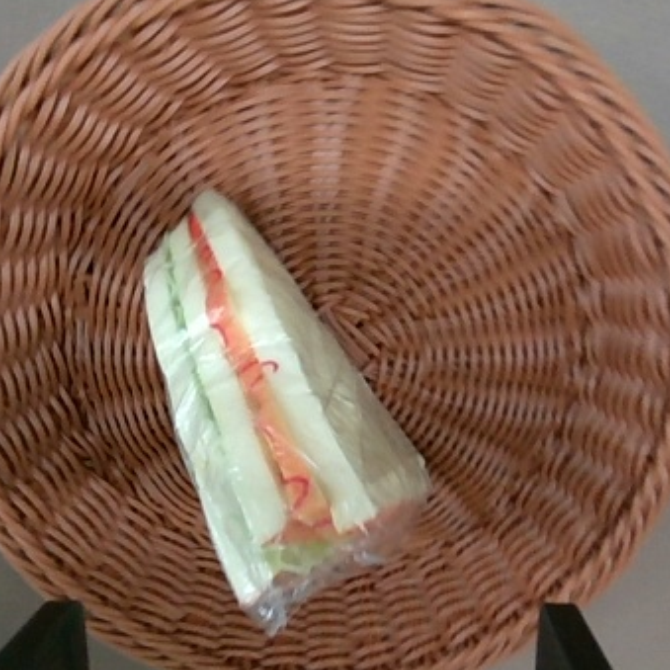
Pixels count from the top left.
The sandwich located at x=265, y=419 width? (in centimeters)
6.8 cm
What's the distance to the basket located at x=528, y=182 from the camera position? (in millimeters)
305 mm
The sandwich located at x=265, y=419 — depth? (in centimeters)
23.7 cm
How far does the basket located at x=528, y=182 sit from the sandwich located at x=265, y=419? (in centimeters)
14.7 cm
